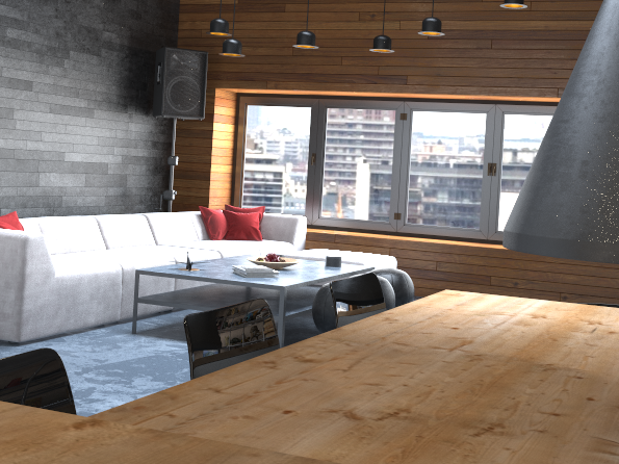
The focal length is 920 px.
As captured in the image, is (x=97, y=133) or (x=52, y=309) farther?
(x=97, y=133)

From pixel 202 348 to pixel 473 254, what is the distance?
664 centimetres

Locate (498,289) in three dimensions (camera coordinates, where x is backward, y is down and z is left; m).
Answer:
(-8.58, 0.54, -1.77)

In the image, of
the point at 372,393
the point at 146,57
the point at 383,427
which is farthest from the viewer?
the point at 146,57

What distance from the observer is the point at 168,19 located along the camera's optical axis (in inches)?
384

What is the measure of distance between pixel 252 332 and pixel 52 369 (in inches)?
30.9

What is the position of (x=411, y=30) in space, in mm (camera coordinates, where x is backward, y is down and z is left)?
(-8834, -1957, -989)

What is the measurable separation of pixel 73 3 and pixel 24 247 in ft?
11.3

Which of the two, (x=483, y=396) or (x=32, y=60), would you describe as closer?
(x=483, y=396)

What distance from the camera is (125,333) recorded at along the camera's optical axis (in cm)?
635

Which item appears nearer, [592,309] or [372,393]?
[372,393]

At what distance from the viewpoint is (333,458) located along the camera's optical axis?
5.04 feet

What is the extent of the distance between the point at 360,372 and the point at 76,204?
6945mm

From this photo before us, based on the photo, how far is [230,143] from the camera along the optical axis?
1015 cm

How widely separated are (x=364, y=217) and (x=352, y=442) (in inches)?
316

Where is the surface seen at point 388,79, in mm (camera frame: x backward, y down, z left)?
(-8952, -1495, -774)

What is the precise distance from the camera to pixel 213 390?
1950 millimetres

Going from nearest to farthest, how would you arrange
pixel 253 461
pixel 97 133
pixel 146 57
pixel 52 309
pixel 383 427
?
pixel 253 461 → pixel 383 427 → pixel 52 309 → pixel 97 133 → pixel 146 57

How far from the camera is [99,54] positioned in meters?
8.80

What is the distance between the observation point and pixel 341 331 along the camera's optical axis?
2.71 m

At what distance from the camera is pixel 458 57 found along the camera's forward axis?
8651mm

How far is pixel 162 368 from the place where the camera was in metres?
5.36

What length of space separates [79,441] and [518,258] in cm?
789
